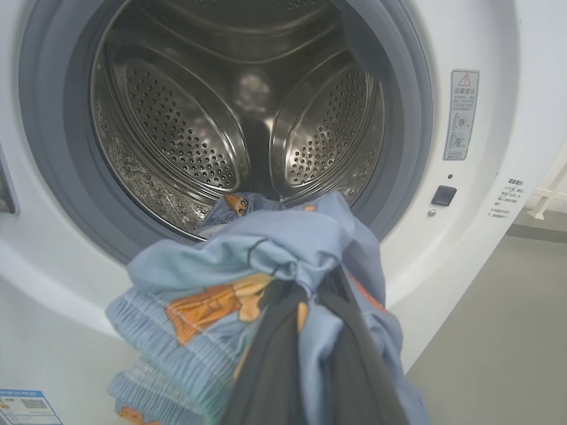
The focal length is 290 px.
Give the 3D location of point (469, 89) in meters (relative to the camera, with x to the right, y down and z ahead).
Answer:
(0.158, -0.106, 0.230)

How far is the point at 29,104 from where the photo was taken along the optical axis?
0.220 metres

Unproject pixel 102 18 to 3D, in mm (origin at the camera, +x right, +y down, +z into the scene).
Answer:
(-131, -141, 225)

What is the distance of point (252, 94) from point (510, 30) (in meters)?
0.431

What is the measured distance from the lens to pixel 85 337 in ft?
1.016

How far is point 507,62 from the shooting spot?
20.8 cm

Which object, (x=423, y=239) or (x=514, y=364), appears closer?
(x=423, y=239)

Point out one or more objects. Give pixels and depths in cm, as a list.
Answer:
- steel drum (237, 117): 57.6 cm

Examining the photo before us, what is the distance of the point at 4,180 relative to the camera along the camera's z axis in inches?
9.63

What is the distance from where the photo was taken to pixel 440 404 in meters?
0.557

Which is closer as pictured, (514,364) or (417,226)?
(417,226)

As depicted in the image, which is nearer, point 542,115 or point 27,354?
point 542,115

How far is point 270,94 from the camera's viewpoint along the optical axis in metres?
0.554

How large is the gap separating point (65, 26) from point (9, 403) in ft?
1.530

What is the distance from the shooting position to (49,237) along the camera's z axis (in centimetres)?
27.7

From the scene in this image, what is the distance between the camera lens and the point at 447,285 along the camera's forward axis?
320 mm

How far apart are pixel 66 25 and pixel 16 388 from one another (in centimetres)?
41.7

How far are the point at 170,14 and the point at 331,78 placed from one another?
0.282 meters
